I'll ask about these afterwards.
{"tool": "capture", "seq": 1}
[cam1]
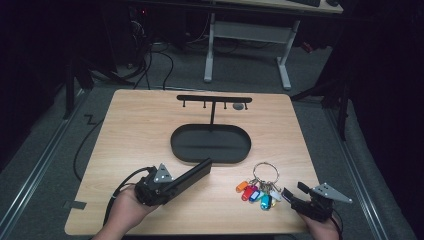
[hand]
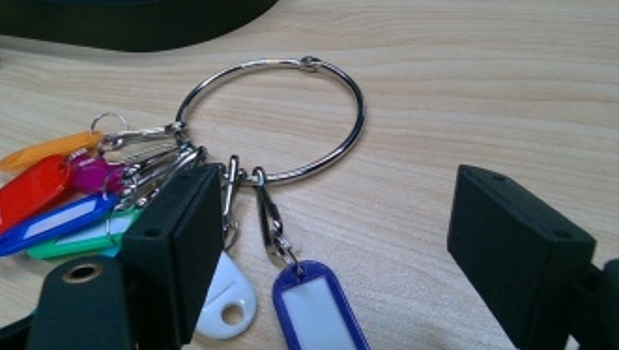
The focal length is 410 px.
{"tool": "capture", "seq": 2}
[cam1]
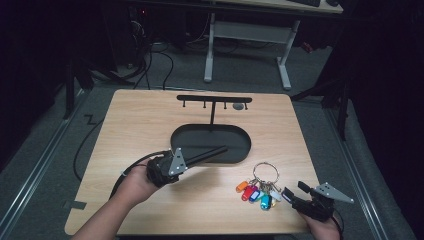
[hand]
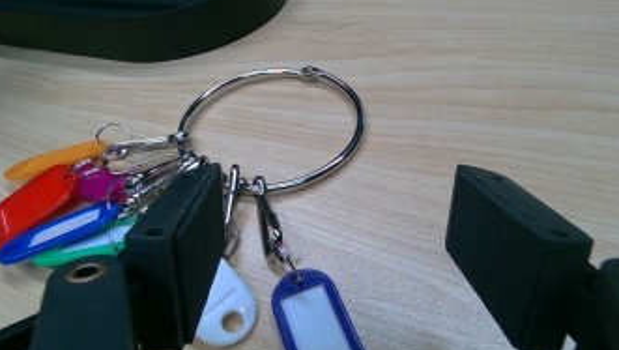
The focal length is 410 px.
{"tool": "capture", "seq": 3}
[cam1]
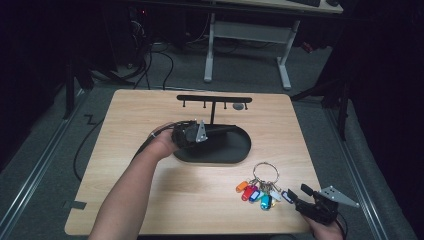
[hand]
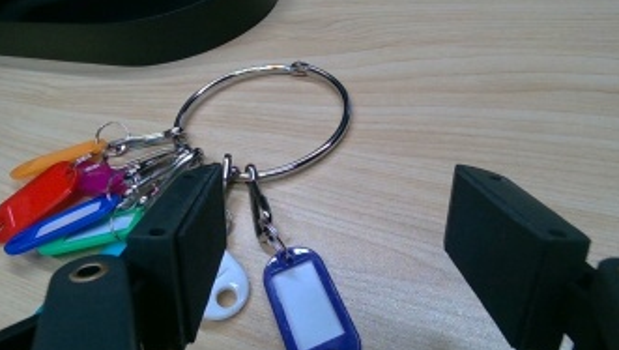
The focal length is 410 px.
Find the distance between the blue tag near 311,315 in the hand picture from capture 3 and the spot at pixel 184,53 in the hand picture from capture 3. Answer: 19.4 centimetres
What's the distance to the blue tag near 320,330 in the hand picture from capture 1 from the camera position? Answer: 11.9 centimetres
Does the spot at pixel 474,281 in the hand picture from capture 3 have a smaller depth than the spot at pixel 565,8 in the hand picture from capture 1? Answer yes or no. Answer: yes
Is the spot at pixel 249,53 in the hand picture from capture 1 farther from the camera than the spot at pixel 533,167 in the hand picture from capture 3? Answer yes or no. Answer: yes
